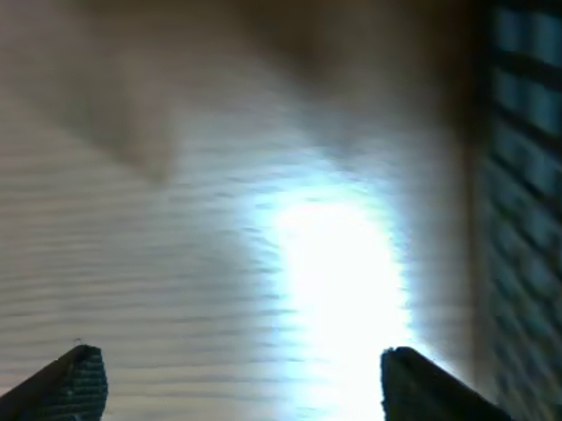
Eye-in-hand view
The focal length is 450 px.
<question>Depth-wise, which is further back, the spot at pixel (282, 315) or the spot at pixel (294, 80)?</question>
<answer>the spot at pixel (282, 315)</answer>
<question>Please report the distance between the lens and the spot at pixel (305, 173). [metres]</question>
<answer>0.132 m</answer>
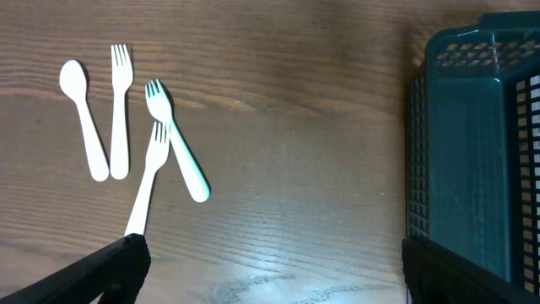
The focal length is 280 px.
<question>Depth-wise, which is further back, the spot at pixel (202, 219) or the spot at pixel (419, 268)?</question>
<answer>the spot at pixel (202, 219)</answer>
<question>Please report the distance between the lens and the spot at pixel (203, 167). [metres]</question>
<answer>0.325 m</answer>
